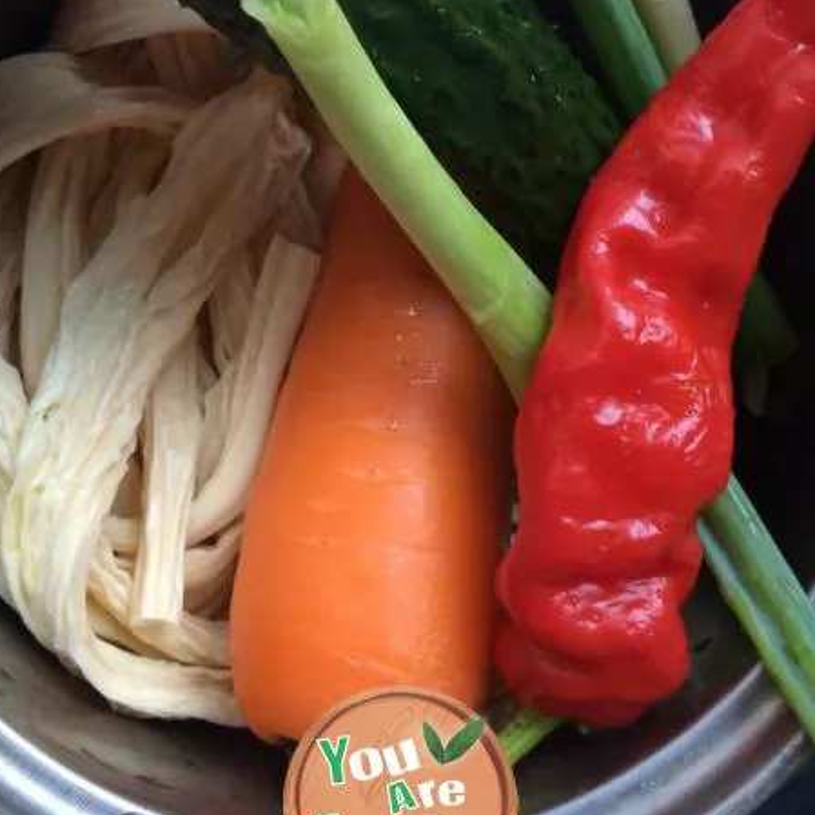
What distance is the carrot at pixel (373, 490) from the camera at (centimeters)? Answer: Approximately 35.3 cm.
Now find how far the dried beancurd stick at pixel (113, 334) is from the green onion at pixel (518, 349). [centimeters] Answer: Approximately 8.2 cm.
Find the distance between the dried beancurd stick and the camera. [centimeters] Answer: Approximately 37.3 cm.
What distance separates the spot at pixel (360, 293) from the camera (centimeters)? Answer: Approximately 37.1 cm.
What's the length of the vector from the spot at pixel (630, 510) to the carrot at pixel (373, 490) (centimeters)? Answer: Approximately 5.1 cm.
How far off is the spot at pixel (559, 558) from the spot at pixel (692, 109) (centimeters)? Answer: Approximately 8.1 cm.
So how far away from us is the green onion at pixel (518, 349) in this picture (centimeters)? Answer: Approximately 34.2 cm.
